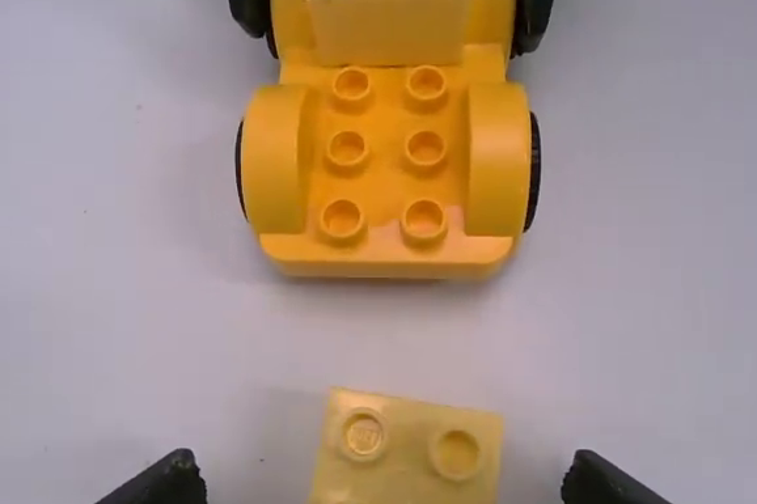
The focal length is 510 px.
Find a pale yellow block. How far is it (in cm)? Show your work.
Position in the image: (371, 20)
Endpoints: (312, 20), (466, 20)
Size in the image = 466 − 312 = 154 px
Real size ≈ 3.2 cm
Depth = focal length × real size / size in the image = 510 × 3.2 / 154 = 10.6 cm
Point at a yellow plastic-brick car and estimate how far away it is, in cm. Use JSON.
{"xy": [388, 159], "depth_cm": 10.8}
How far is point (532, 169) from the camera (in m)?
0.101
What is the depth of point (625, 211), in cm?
12.4
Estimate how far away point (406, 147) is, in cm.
10.4
